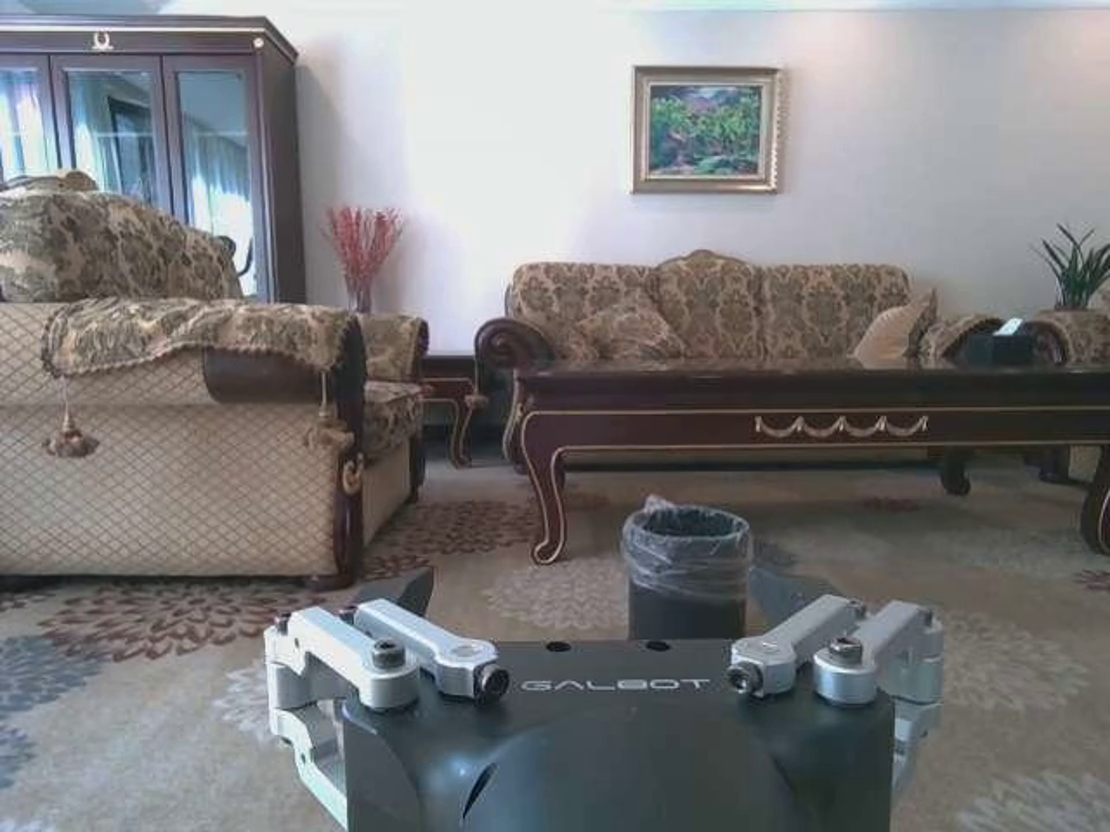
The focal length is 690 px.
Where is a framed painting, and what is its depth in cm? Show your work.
Position in the image: (706, 122)
Edges: (633, 129), (781, 129)
Span in the image = 781 - 633 = 148 px
True span ~ 78.8 cm
Distance = focal length * true span / span in the image = 690 * 78.8 / 148 = 367.4 cm
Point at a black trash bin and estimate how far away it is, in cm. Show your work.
Position in the image: (687, 553)
Edges: (628, 568), (746, 568)
Span in the image = 746 - 628 = 118 px
True span ~ 20.3 cm
Distance = focal length * true span / span in the image = 690 * 20.3 / 118 = 118.7 cm
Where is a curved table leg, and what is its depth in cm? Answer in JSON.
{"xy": [949, 481], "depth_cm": 253.1}
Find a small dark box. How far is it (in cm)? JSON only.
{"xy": [984, 351], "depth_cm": 195.8}
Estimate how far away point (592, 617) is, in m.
1.469
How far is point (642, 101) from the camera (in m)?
3.615
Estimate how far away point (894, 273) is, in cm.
346.3
